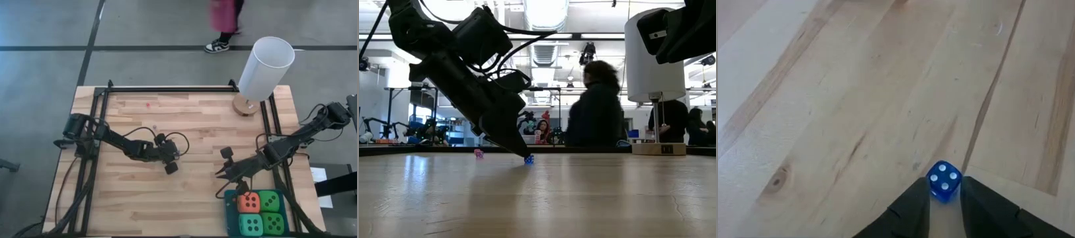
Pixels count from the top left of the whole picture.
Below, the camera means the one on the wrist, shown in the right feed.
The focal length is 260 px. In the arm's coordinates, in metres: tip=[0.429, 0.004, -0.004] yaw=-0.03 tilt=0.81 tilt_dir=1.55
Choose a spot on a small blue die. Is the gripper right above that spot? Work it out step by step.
Small blue die: pixel (943, 180)
Spot straight below the gripper: (945, 187)
Error right in the image ≈ 0.000 m
Error up in the image ≈ 0.003 m
Image right, in the arm's axes = (cos(yaw), sin(yaw)) = (cos(-0.03), sin(-0.03)) = (1.000, -0.030)
Image up, in the arm's axes = (-sin(yaw), cos(yaw)) = (0.030, 1.000)
Move = error right · image right + error up · image up = 0.000 · (1.000, -0.030) + 0.003 · (0.030, 1.000) = (0.000, 0.003) m
Goal = tip + move = (0.429, 0.004) + (0.000, 0.003) = (0.429, 0.007) m
Distance to move = √(0.000² + 0.003²) = 0.003 m
Lined up (within 0.02 m)? 0.003 < 0.02, so yes
